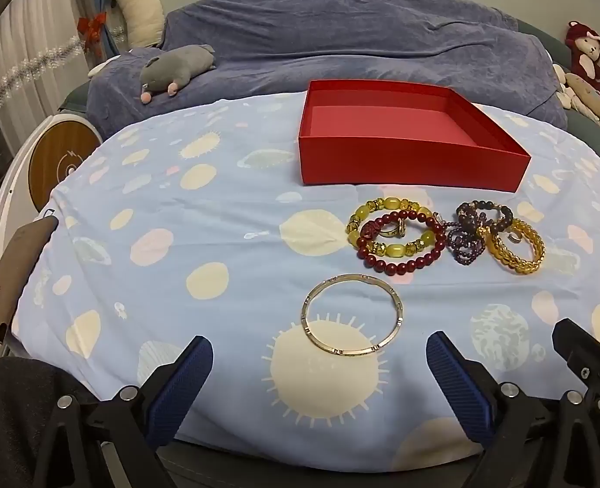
From the lens, the spot at pixel (298, 346) is about fifteen centimetres away.
Measured in 3D, the distance from the spot at pixel (158, 380) to the spot at pixel (492, 261) is twenty-three centimetres.
In this image, the depth of the spot at pixel (492, 261) is roughly seventeen centimetres.
The actual distance between the spot at pixel (143, 290) and the spot at pixel (103, 249) is close to nine centimetres.
The camera is separated from the spot at pixel (103, 249) by twenty-two centimetres.
Between the spot at pixel (175, 407) and the spot at pixel (143, 290), the one lying at greater depth is the spot at pixel (143, 290).
Of the spot at pixel (477, 242) and the spot at pixel (158, 380), the more distant from the viewpoint is the spot at pixel (477, 242).
